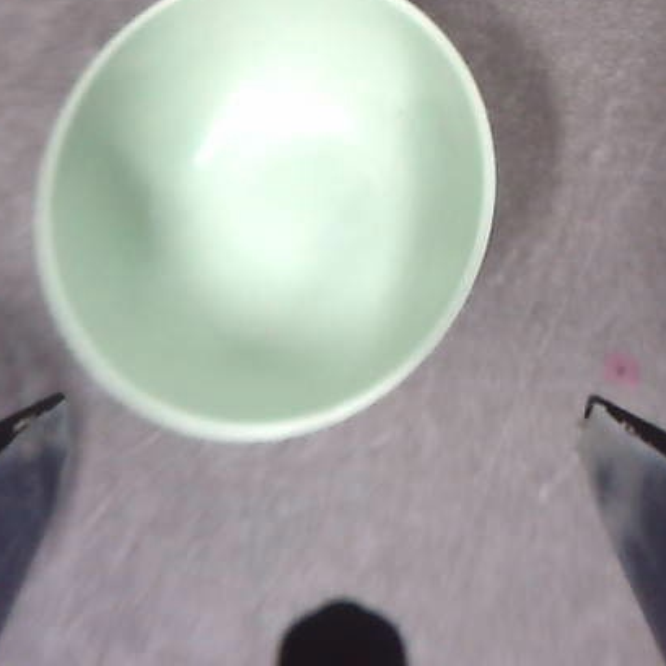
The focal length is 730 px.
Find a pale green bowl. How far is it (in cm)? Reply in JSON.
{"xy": [269, 181], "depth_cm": 26.3}
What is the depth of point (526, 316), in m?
0.240
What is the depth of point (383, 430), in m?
0.245
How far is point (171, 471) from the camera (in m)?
0.261
